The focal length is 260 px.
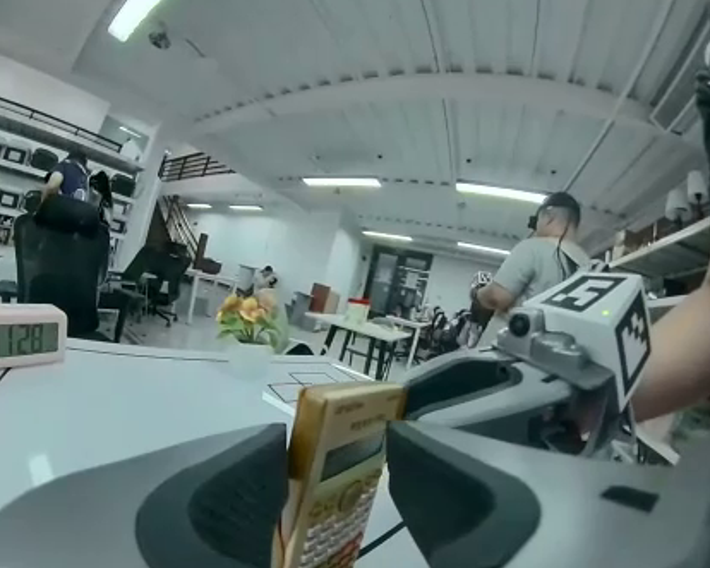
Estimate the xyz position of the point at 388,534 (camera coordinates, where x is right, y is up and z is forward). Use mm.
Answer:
(33, -218, 169)

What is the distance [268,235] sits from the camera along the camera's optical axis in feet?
15.247

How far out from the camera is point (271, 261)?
15.128 ft

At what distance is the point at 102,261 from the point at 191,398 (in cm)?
144.3

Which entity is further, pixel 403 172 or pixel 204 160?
pixel 204 160

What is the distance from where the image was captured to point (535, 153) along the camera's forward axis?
241.0 centimetres

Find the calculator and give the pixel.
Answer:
[335,488]

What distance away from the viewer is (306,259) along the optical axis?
4627 mm

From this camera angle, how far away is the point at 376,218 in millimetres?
5319

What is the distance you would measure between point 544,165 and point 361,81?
2217mm

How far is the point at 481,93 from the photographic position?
175.8 cm

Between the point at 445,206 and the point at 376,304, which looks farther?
the point at 376,304

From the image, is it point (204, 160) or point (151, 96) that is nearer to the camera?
point (151, 96)

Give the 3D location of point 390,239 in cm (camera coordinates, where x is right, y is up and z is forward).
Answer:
(69.1, 87.9, 505.0)

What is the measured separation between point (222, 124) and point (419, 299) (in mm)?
4266

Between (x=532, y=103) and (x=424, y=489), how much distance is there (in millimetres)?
2575

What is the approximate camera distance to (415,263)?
16.241ft

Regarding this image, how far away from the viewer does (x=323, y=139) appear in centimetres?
321.0
